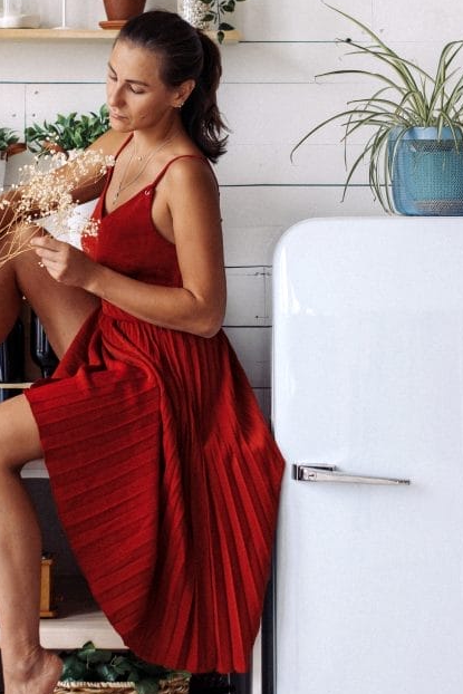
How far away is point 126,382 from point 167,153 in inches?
17.4

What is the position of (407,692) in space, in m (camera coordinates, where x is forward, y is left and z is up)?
(2.38, -0.30, -0.60)

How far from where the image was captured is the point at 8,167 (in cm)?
283

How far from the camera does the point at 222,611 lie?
7.75ft

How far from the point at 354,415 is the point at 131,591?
487mm

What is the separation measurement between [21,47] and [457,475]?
50.6 inches

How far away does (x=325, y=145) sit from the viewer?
9.51 feet

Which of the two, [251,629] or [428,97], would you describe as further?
[428,97]

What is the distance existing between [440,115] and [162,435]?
795 mm

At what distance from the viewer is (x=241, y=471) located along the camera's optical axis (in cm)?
238

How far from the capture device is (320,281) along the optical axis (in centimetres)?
235

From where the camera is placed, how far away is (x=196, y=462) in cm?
238

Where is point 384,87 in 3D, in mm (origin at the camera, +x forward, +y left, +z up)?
(2894, -326, 553)

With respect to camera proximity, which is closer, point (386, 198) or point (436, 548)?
point (436, 548)

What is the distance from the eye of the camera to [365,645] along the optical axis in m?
2.38

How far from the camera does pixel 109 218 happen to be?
2483mm

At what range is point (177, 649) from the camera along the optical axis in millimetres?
2337

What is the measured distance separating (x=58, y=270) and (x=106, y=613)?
59cm

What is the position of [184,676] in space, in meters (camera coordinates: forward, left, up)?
(2.48, 0.09, -0.60)

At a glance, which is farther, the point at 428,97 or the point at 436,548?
the point at 428,97

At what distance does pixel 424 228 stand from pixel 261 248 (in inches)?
23.9
